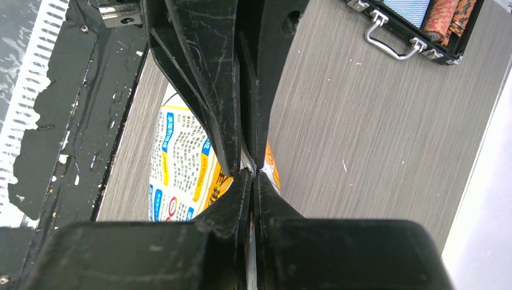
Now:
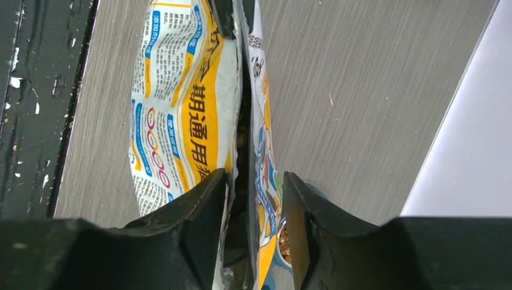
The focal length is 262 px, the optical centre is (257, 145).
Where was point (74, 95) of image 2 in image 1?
[108, 167]
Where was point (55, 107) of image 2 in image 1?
[92, 178]
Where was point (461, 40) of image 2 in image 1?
[476, 104]
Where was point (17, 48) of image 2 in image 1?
[68, 131]
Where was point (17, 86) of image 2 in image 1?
[63, 162]
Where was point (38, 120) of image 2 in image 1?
[77, 190]
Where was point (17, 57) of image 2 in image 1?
[67, 139]
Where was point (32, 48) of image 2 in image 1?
[80, 130]
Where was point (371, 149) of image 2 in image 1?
[390, 213]
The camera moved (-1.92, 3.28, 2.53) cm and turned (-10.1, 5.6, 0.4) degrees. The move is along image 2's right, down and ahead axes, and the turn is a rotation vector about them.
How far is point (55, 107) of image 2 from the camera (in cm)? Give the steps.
In image 1: (92, 178)
Lens distortion: small
Corrected for the turn = (92, 178) rotated by (10.1, -5.6, -0.4) degrees = (55, 134)
Disparity in y = 134 − 107 = 27 px
Pixels from centre = 134 − 145 = -11 px
Depth = (focal length × move down − pixels from centre × move ahead) ÷ disparity = (262 × 3.28 − (-11) × 2.53) ÷ 27 = (859.36 − (-27.83)) ÷ 27 = 887.19 ÷ 27 = 32.9 cm
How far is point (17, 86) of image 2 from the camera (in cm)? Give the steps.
In image 1: (63, 162)
Lens distortion: small
Corrected for the turn = (63, 162) rotated by (10.1, -5.6, -0.4) degrees = (19, 117)
Disparity in y = 117 − 86 = 31 px
Pixels from centre = 117 − 145 = -28 px
Depth = (focal length × move down − pixels from centre × move ahead) ÷ disparity = (262 × 3.28 − (-28) × 2.53) ÷ 31 = (859.36 − (-70.84)) ÷ 31 = 930.2 ÷ 31 = 30.0 cm
